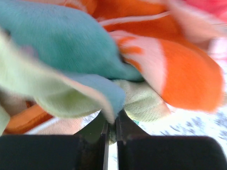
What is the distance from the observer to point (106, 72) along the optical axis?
0.142 metres

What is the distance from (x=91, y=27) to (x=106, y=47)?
0.021m

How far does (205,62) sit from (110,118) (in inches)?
4.19

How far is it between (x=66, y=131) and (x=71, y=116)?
0.094 metres

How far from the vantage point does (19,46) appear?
120mm

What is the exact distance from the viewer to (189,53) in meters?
0.145

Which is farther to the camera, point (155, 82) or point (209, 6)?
point (209, 6)

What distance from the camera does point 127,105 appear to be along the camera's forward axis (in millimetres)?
154

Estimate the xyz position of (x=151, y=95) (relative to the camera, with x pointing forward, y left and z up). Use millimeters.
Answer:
(160, -41, -11)

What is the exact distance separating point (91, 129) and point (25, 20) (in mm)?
102

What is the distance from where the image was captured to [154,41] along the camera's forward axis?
0.152m

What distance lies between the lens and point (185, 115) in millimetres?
250

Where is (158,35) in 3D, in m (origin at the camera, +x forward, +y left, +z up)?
(0.191, -0.057, 0.062)

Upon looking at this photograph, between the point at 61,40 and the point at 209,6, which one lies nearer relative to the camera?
the point at 61,40

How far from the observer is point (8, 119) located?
0.666 feet

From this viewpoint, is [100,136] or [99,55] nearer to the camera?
[100,136]

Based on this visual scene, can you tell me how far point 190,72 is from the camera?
0.465 ft
